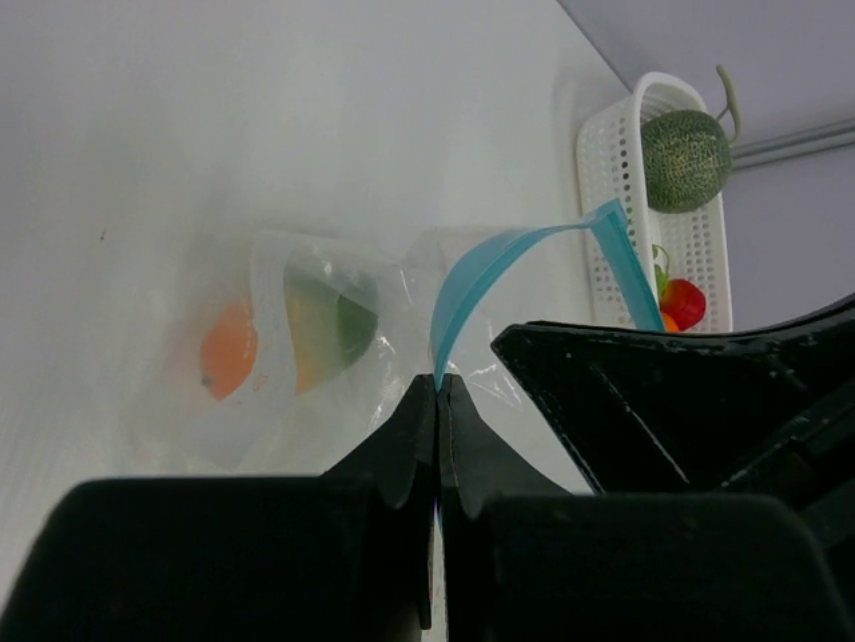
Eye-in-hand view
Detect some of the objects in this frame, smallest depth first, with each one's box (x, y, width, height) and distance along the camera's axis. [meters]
- orange fruit: [199, 300, 59, 100], 0.307 m
- clear plastic bag: [124, 231, 305, 242], 0.325 m
- green melon: [283, 253, 95, 139], 0.344 m
- white plastic basket: [577, 72, 155, 261], 0.544 m
- green melon: [641, 110, 91, 103], 0.582 m
- red strawberry: [660, 278, 47, 52], 0.656 m

